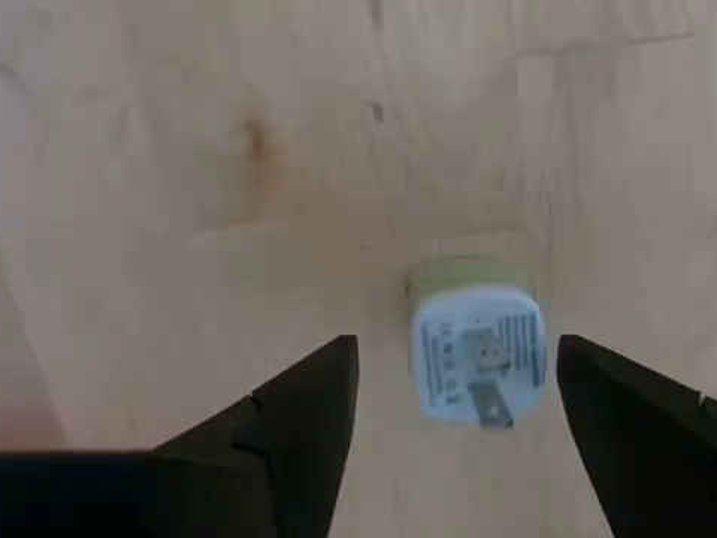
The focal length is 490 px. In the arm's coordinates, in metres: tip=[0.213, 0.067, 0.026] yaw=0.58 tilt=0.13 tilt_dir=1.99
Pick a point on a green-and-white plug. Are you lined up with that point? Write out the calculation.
Green-and-white plug: pixel (478, 342)
Spot straight below the gripper: (457, 355)
Error right in the picture ≈ 0.005 m
Error up in the picture ≈ 0.004 m
Picture right, in the arm's axes = (cos(yaw), sin(yaw)) = (cos(0.58), sin(0.58)) = (0.836, 0.548)
Picture up, in the arm's axes = (-sin(yaw), cos(yaw)) = (-0.548, 0.836)
Move = error right × picture right + error up × picture up = 0.005 × (0.836, 0.548) + 0.004 × (-0.548, 0.836) = (0.002, 0.006) m
Target = tip + move = (0.213, 0.067) + (0.002, 0.006) = (0.215, 0.073) m
Length of the move = √(0.002² + 0.006²) = 0.006 m
Lined up (within 0.02 m)? 0.006 < 0.02, so yes
